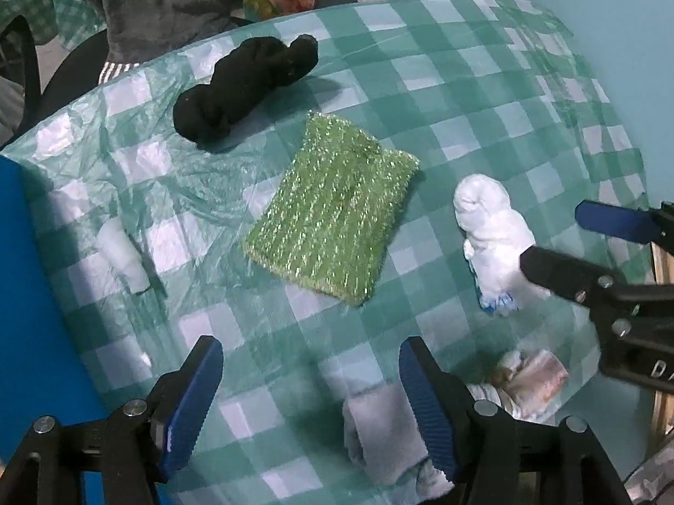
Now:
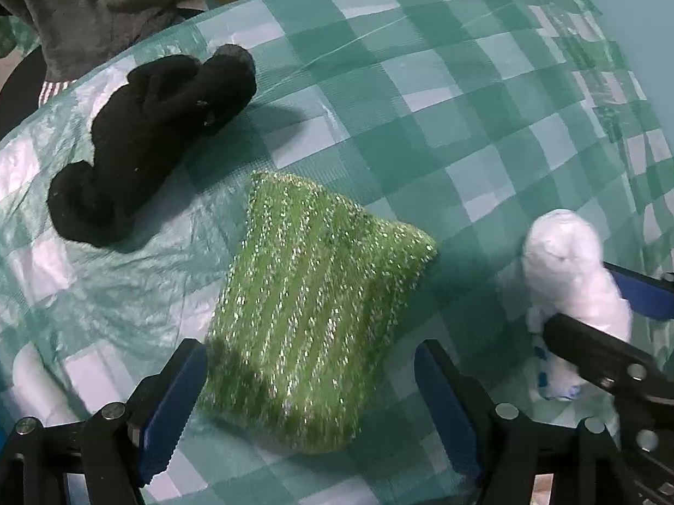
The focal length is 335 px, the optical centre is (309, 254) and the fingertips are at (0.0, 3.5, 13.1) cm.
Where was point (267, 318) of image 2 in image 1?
[313, 192]
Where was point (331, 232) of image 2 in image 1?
[356, 146]
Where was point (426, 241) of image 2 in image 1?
[414, 160]
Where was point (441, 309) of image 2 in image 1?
[428, 212]
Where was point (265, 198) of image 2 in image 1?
[317, 124]
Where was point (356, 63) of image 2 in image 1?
[375, 59]
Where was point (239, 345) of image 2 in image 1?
[292, 209]
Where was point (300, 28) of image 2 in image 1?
[341, 34]
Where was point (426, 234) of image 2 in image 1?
[415, 157]
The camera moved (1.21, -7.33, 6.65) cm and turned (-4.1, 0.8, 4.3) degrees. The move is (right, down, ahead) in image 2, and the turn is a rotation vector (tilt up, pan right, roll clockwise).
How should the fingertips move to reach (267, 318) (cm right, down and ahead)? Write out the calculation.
Match in image 1: (313, 192)
Lens distortion: small
With the camera's turn undone = (313, 192) rotated by (4.1, -0.8, -4.3) degrees = (303, 167)
Disparity in y = 167 − 318 = -151 px
Pixels from centre = 167 − 254 = -87 px
Depth = (focal length × move down − pixels from centre × move ahead) / disparity = (335 × (-7.33) − (-87) × 6.65) / (-151) = (-2455.55 − (-578.55)) / (-151) = -1877 / (-151) = 12.4 cm
Right of the camera = (x − centre x) × depth / focal length = (267 − 309) × 12.4 / 335 = -1.6 cm
Down from the camera = (y − centre y) × depth / focal length = (318 − 254) × 12.4 / 335 = 2.4 cm
From the fingertips = (right, down, depth) − fingertips = (-1.6, 2.4, 12.4) − (0.0, 3.5, 13.1) = (-1.6, -1.1, -0.7) cm
Between the fingers? maybe
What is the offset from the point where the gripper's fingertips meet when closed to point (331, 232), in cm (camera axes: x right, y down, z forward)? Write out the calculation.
Match in image 1: (356, 146)
Lens distortion: small
With the camera's turn undone = (356, 146) rotated by (4.1, -0.8, -4.3) degrees = (343, 116)
Disparity in y = 116 − 232 = -116 px
Pixels from centre = 116 − 254 = -138 px
Depth = (focal length × move down − pixels from centre × move ahead) / disparity = (335 × (-7.33) − (-138) × 6.65) / (-116) = (-2455.55 − (-917.7)) / (-116) = -1537.85 / (-116) = 13.3 cm
Right of the camera = (x − centre x) × depth / focal length = (331 − 309) × 13.3 / 335 = 0.9 cm
Down from the camera = (y − centre y) × depth / focal length = (232 − 254) × 13.3 / 335 = -0.9 cm
From the fingertips = (right, down, depth) − fingertips = (0.9, -0.9, 13.3) − (0.0, 3.5, 13.1) = (0.9, -4.4, 0.2) cm
Between the fingers? no
